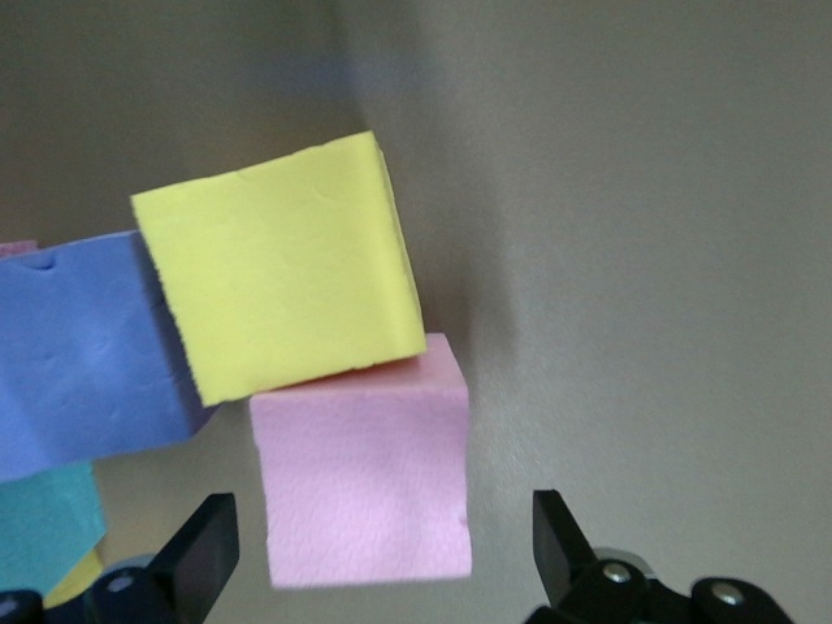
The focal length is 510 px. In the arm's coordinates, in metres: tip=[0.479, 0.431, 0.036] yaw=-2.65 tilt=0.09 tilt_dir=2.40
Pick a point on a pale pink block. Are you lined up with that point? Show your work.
Pale pink block: pixel (364, 482)
Spot straight below the gripper: (385, 497)
Gap right in the picture: about -0.004 m
Gap up in the picture: about 0.020 m
Picture right, in the arm's axes = (cos(yaw), sin(yaw)) = (cos(-2.65), sin(-2.65)) = (-0.882, -0.472)
Picture up, in the arm's axes = (-sin(yaw), cos(yaw)) = (0.472, -0.882)
Move = gap right * picture right + gap up * picture up = -0.004 * (-0.882, -0.472) + 0.020 * (0.472, -0.882) = (0.013, -0.016) m
Goal = tip + move = (0.479, 0.431) + (0.013, -0.016) = (0.492, 0.415) m
Length of the move = sqrt(0.013^2 + (-0.016)^2) = 0.021 m
Lined up (within 0.02 m)? 0.021 >= 0.02, so no
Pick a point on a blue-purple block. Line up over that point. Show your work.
Blue-purple block: pixel (85, 350)
Spot straight below the gripper: (385, 497)
Gap right in the picture: about -0.076 m
Gap up in the picture: about 0.057 m
Picture right, in the arm's axes = (cos(yaw), sin(yaw)) = (cos(-2.65), sin(-2.65)) = (-0.882, -0.472)
Picture up, in the arm's axes = (-sin(yaw), cos(yaw)) = (0.472, -0.882)
Move = gap right * picture right + gap up * picture up = -0.076 * (-0.882, -0.472) + 0.057 * (0.472, -0.882) = (0.094, -0.014) m
Goal = tip + move = (0.479, 0.431) + (0.094, -0.014) = (0.573, 0.417) m
Length of the move = sqrt(0.094^2 + (-0.014)^2) = 0.095 m
Lined up before moving (within 0.02 m)? 0.095 >= 0.02, so no
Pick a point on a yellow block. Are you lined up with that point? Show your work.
Yellow block: pixel (280, 278)
Spot straight below the gripper: (385, 497)
Gap right in the picture: about -0.025 m
Gap up in the picture: about 0.075 m
Picture right, in the arm's axes = (cos(yaw), sin(yaw)) = (cos(-2.65), sin(-2.65)) = (-0.882, -0.472)
Picture up, in the arm's axes = (-sin(yaw), cos(yaw)) = (0.472, -0.882)
Move = gap right * picture right + gap up * picture up = -0.025 * (-0.882, -0.472) + 0.075 * (0.472, -0.882) = (0.057, -0.054) m
Goal = tip + move = (0.479, 0.431) + (0.057, -0.054) = (0.536, 0.377) m
Length of the move = sqrt(0.057^2 + (-0.054)^2) = 0.079 m
Lined up (within 0.02 m)? 0.079 >= 0.02, so no
